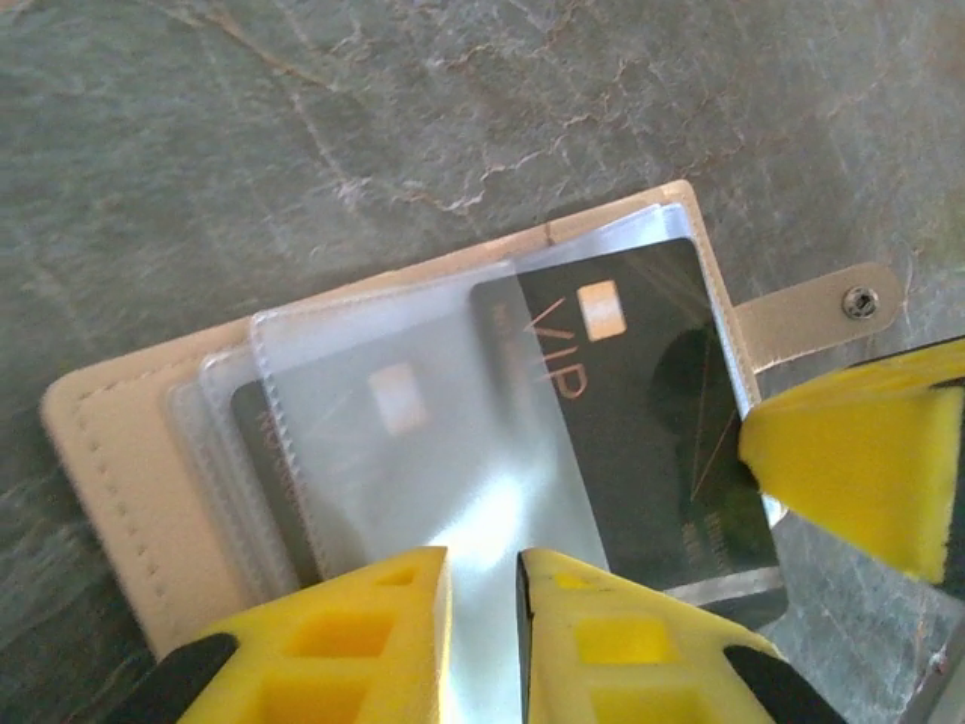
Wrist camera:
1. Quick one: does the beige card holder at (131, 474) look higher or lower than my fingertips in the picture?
Higher
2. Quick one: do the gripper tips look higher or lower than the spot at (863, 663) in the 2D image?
Higher
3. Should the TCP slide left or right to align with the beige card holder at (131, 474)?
Left
